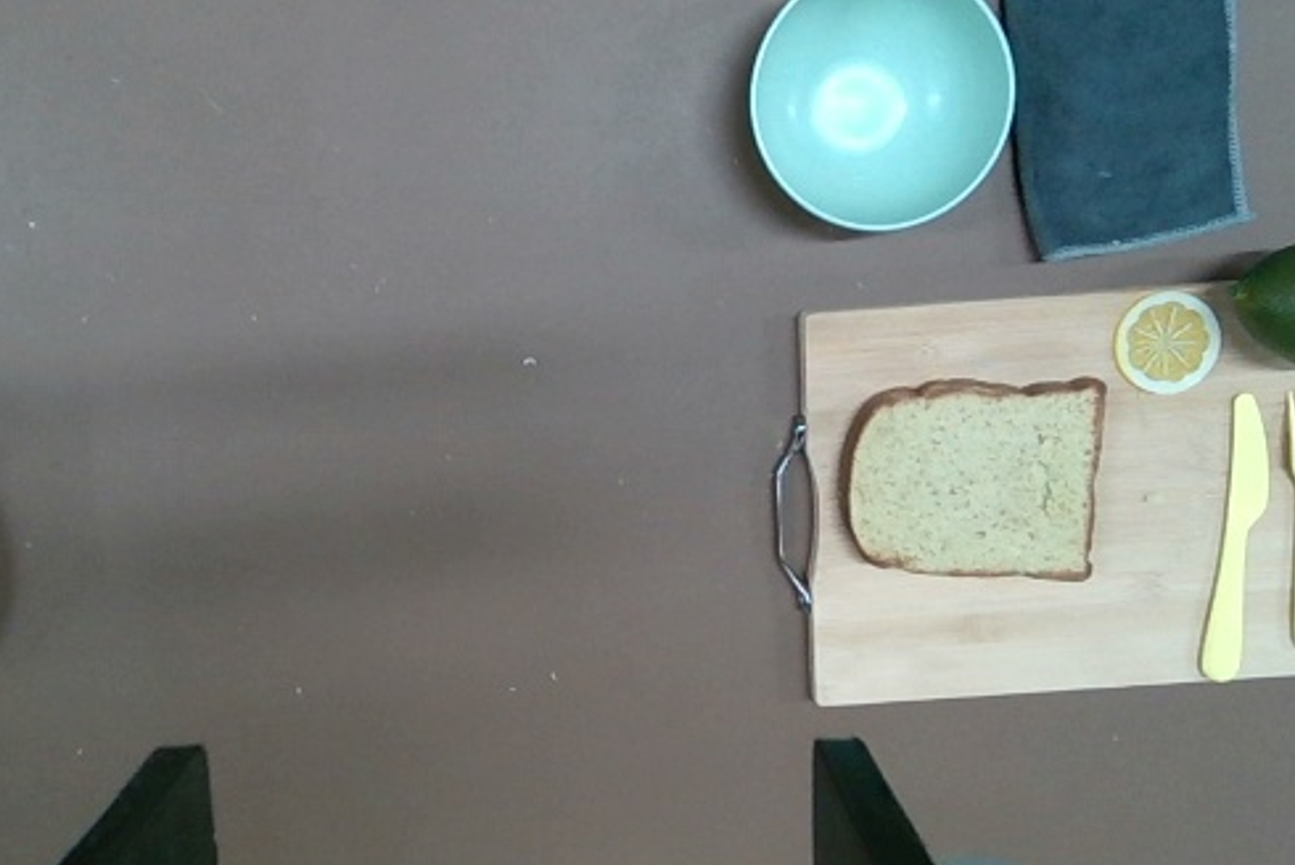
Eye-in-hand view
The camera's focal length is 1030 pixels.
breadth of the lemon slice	2.3 inches
